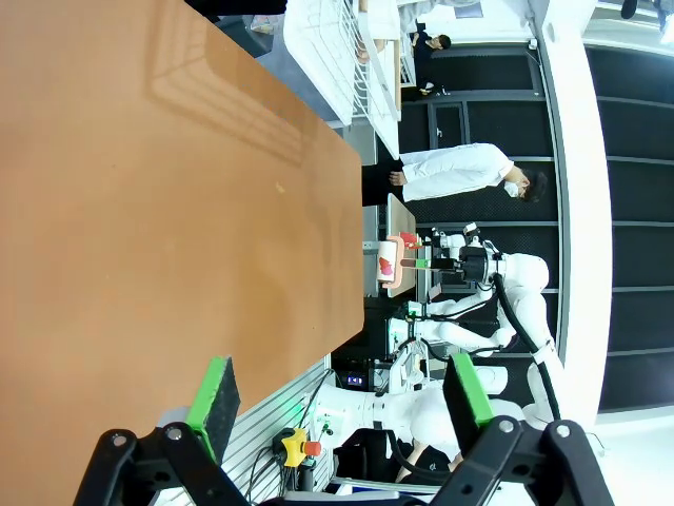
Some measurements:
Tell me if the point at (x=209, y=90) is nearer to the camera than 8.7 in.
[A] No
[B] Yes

A

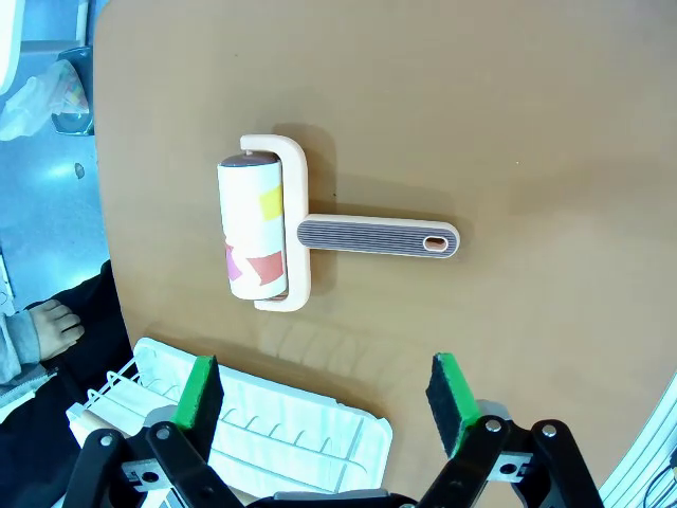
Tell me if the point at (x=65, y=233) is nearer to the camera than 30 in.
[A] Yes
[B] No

B

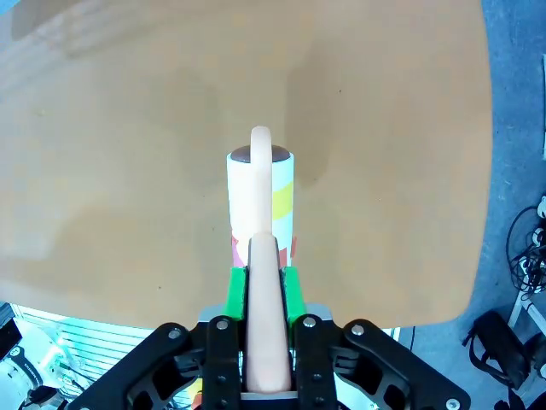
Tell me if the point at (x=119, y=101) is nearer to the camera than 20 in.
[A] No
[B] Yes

B

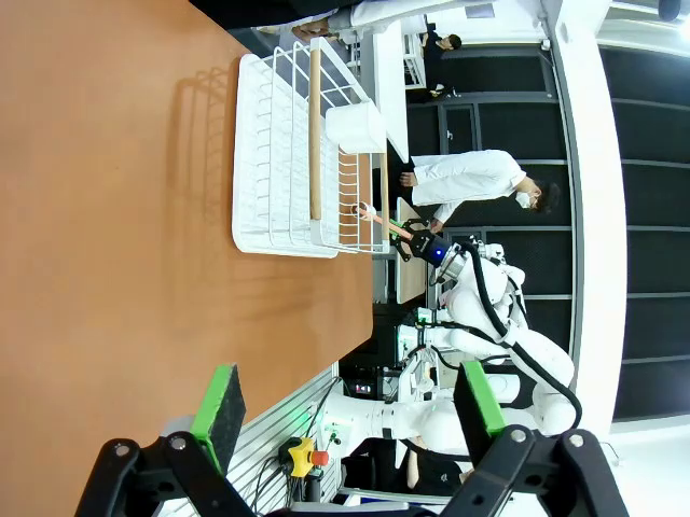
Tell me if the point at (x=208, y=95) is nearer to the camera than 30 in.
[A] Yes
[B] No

A

